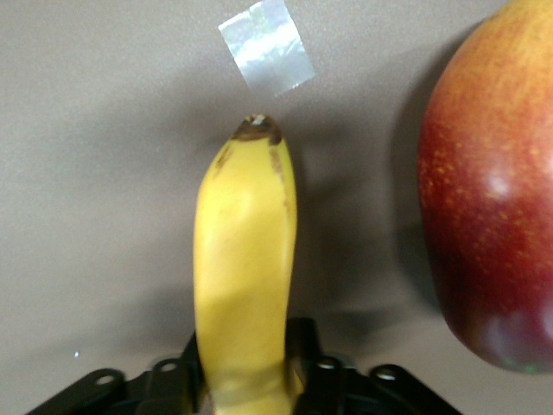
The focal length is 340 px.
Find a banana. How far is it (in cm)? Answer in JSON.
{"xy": [246, 209], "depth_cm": 10.1}
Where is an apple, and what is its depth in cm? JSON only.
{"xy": [485, 168], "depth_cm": 8.7}
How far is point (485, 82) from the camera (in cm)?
8.6
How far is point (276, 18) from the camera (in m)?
0.113
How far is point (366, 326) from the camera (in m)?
0.156
